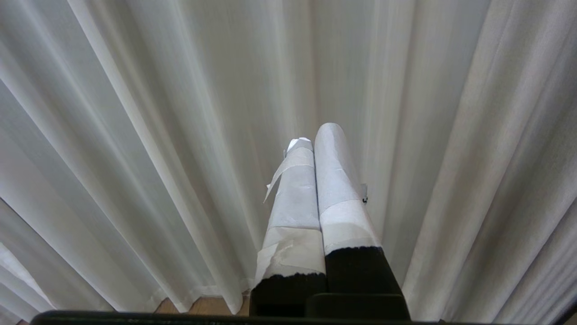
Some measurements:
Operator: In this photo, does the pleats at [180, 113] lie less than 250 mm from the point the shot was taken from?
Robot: Nope
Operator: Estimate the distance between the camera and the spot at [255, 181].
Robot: Estimated at 699 mm.
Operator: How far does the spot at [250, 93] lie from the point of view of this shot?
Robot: Roughly 564 mm.
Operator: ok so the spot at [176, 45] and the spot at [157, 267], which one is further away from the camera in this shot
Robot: The spot at [157, 267], it's more distant.
